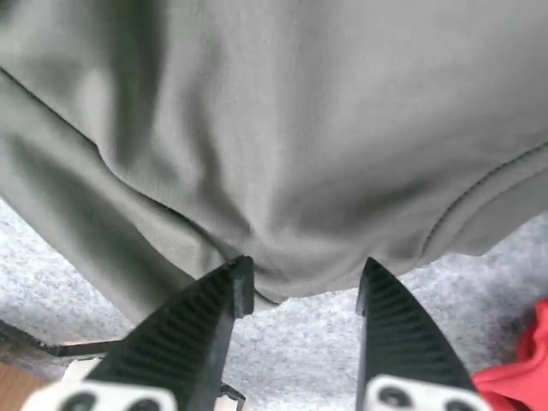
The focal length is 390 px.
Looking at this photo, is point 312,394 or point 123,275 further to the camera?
point 312,394

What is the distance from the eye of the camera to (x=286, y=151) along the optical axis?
0.406ft

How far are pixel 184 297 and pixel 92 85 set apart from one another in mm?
71

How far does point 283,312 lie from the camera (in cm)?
17.7

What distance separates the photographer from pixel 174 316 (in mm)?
100

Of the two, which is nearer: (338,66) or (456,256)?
(338,66)

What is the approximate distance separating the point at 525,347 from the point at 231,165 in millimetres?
131

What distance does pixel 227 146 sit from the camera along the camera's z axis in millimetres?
129

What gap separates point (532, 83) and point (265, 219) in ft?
0.296

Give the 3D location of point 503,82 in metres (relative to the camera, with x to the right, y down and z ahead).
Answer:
(0.061, -0.034, 0.107)

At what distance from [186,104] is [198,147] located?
15 mm

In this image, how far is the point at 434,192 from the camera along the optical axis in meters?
0.129

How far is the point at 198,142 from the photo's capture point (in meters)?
0.128

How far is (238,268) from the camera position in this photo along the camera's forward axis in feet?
0.411

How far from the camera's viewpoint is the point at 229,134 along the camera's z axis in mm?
127

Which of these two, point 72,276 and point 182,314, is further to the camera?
point 72,276

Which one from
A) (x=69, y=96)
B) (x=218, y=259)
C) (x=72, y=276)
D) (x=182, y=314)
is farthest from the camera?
(x=72, y=276)

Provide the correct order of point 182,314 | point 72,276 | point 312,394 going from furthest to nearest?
point 312,394 → point 72,276 → point 182,314

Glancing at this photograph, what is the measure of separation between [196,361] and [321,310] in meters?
0.093

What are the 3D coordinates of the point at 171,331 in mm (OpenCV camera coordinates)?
(-27, 31, 95)

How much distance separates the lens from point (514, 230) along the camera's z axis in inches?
5.36

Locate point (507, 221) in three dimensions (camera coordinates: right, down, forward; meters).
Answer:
(0.078, 0.005, 0.134)

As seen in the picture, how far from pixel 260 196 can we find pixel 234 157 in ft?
0.054
